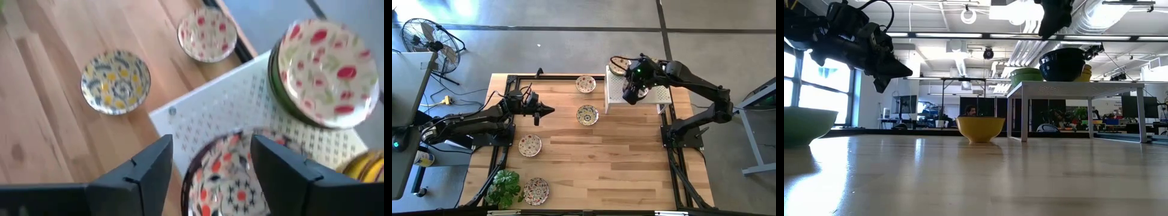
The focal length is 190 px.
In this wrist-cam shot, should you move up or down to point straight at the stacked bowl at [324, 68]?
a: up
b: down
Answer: a
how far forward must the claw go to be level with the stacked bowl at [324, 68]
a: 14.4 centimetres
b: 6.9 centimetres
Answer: a
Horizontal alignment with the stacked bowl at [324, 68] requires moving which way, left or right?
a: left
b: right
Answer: b
